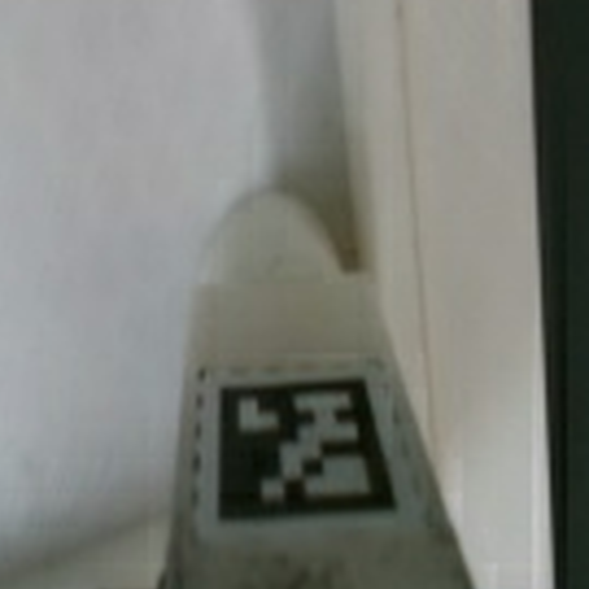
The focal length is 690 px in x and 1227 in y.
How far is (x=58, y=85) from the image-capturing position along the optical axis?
5.13 inches

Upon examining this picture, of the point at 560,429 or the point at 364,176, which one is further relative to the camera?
the point at 560,429

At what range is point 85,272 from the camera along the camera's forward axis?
0.451ft

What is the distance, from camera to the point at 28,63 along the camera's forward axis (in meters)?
0.129

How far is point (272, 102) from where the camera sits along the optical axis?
0.447ft

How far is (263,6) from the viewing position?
132mm

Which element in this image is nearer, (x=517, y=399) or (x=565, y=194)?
(x=517, y=399)

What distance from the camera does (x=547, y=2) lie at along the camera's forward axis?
0.467 ft

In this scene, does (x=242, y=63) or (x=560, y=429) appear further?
(x=560, y=429)

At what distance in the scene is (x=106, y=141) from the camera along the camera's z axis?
0.438 feet

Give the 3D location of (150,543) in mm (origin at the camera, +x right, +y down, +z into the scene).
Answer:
(-30, 29, 143)

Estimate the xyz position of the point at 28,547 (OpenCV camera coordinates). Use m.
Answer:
(-0.057, 0.031, 0.146)

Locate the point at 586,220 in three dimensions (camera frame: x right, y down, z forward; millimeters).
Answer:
(63, -9, 153)

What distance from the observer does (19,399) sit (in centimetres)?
14.1

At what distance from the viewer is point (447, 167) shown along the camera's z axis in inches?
4.89

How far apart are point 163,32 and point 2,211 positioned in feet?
0.124

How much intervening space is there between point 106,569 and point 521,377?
0.085 m

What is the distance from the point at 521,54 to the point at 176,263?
69 mm

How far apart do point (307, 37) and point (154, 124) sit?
0.032m

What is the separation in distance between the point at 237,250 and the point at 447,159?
0.041m
